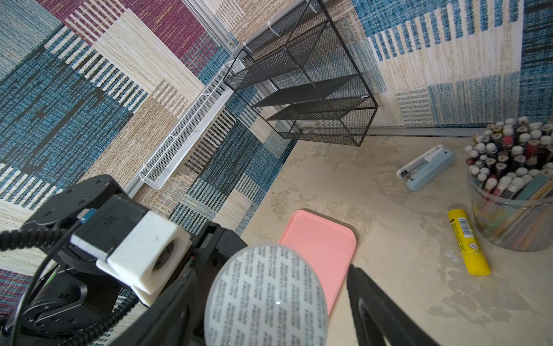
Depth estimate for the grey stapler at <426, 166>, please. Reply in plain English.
It's about 41.3 cm away.
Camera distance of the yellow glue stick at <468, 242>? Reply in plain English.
Roughly 31.5 cm from the viewpoint.
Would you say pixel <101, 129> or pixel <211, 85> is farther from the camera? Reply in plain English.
Pixel <211, 85> is more distant.
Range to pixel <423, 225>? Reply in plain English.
The depth is 38.8 cm.
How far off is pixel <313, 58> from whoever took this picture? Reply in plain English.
54.8 cm from the camera.
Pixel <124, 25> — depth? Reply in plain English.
Roughly 52.7 cm from the viewpoint.
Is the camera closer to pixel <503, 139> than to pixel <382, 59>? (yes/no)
yes
